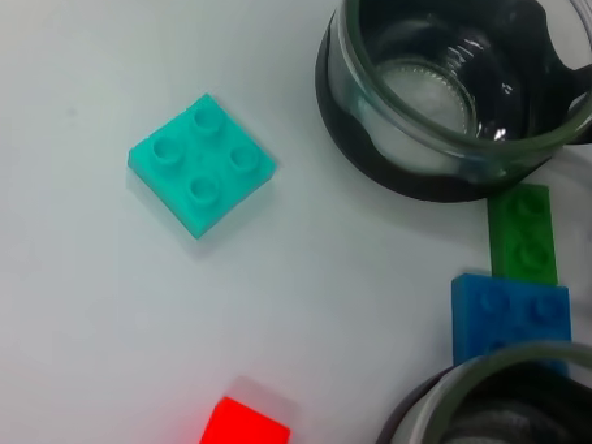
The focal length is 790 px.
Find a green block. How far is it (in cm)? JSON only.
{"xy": [522, 245], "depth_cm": 22.9}
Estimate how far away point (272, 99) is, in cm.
24.8
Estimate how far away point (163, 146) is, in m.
0.224
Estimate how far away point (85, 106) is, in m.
0.237
